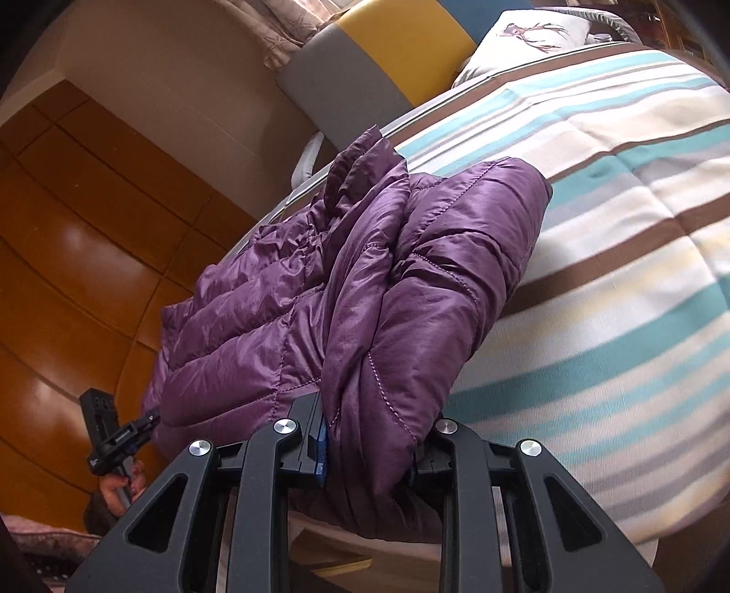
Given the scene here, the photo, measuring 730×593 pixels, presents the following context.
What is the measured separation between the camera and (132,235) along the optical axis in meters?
1.062

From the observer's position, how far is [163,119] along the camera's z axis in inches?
43.54

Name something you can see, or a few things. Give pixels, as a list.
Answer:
- striped bed (615, 273)

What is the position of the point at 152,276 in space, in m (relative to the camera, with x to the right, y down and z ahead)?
(-1.087, -0.137, 1.130)

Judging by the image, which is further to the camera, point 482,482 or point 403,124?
point 403,124

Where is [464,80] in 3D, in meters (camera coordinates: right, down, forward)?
(0.258, -0.578, 0.527)

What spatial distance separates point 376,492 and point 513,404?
0.273 ft

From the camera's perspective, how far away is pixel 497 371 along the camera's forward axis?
5.11 inches

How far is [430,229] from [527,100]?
286mm

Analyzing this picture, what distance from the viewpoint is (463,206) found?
10.1cm

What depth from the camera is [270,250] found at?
0.235 m

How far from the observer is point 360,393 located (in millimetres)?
84

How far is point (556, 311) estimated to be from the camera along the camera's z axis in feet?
0.401

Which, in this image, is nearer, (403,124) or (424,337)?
(424,337)

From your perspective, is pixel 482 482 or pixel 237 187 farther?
pixel 237 187

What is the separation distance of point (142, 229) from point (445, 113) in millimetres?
1548

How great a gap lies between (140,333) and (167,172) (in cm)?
103.8

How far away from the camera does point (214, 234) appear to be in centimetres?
152.4
